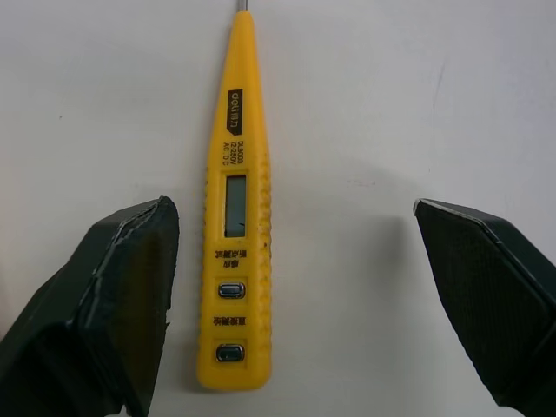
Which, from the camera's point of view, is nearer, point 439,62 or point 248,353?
point 248,353

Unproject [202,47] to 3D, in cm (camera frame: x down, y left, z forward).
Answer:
(-5.3, 2.5, 11.2)

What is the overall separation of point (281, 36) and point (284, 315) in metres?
0.090

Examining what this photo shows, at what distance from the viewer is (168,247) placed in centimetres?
8.6

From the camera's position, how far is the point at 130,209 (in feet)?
0.261

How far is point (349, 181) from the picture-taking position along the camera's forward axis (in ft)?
0.354

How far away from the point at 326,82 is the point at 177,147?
5.3 cm

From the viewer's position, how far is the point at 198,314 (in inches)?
3.70

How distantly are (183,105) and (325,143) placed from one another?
0.153 feet

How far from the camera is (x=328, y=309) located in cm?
9.8

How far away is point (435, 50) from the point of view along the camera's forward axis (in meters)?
0.120

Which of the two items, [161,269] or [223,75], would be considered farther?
[223,75]

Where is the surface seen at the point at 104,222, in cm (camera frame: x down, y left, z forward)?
(0.3, 3.5, 6.8)

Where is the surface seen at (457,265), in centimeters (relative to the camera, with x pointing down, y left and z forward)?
(1.3, -4.2, 7.9)

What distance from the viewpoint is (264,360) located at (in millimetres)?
87

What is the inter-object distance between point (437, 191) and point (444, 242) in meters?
0.031

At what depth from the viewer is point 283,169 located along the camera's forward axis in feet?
0.346

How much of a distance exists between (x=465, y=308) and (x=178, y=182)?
0.274 feet

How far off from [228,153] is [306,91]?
0.035 m

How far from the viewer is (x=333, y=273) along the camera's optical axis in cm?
10.1
